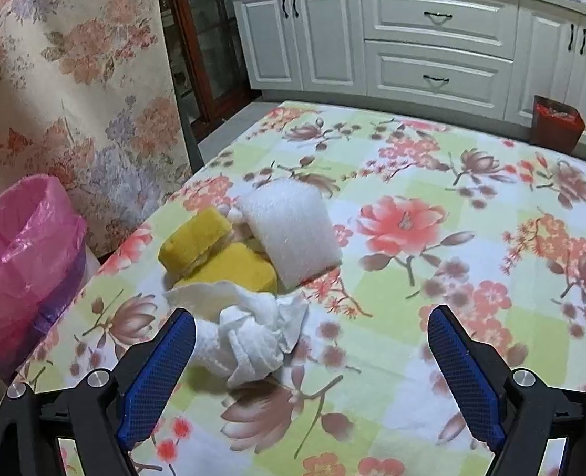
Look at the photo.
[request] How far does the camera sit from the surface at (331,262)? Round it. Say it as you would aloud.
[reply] twenty-four centimetres
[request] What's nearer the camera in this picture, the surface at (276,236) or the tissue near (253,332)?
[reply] the tissue near (253,332)
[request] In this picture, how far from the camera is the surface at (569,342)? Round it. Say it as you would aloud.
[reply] sixteen centimetres
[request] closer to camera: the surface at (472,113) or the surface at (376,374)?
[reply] the surface at (376,374)
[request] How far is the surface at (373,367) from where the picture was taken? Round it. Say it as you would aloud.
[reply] nineteen centimetres
